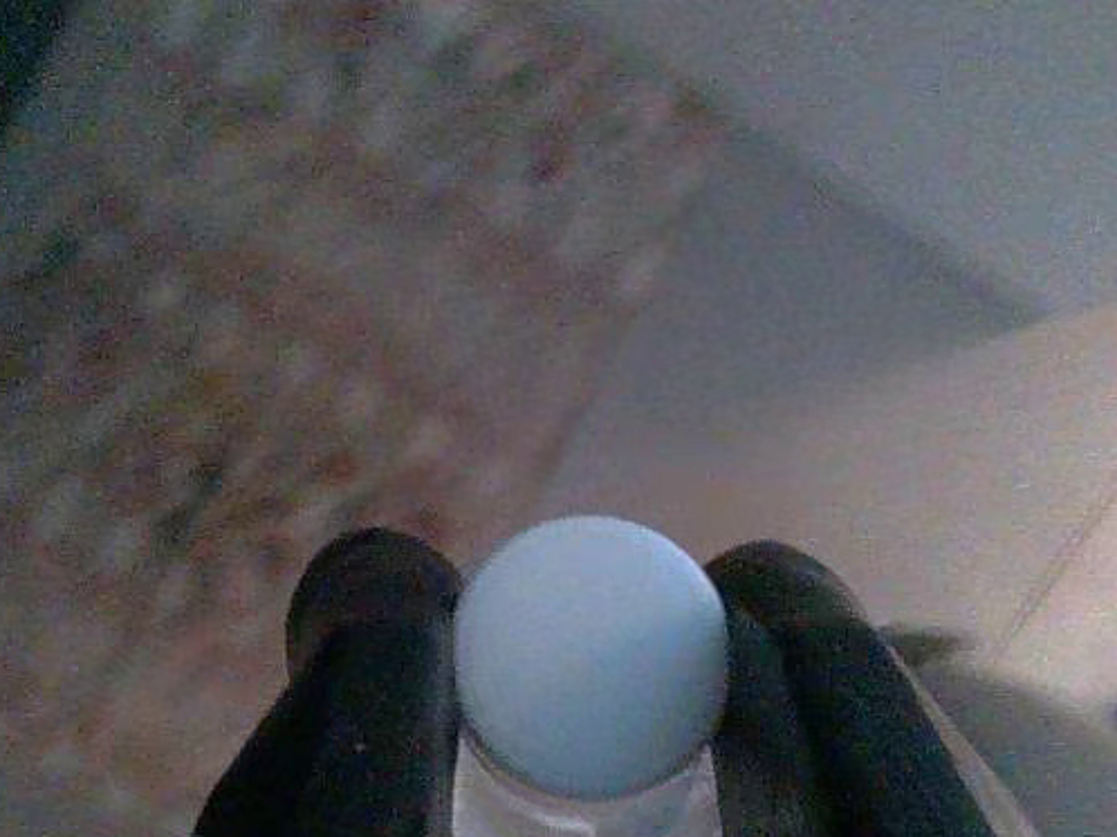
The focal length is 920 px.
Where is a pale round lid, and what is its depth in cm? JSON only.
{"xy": [591, 627], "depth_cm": 8.7}
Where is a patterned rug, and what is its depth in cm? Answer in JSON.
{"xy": [353, 241], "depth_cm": 66.2}
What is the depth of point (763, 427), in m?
0.66
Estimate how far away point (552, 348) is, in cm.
66.4
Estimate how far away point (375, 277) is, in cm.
66.4
